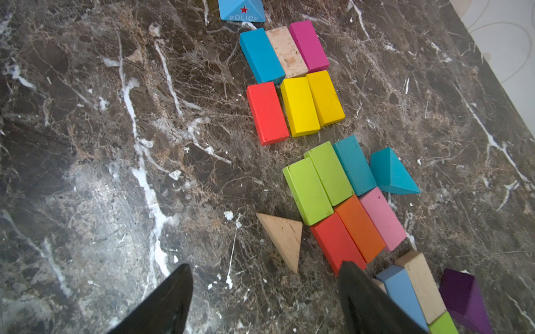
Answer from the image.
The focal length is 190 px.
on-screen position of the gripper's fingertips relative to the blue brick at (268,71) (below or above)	below
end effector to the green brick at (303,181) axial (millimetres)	103
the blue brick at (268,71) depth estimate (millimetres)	208
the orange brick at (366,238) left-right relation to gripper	right
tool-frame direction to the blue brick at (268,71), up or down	up
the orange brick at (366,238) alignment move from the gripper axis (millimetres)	103 right, 63 down
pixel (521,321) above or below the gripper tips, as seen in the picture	below
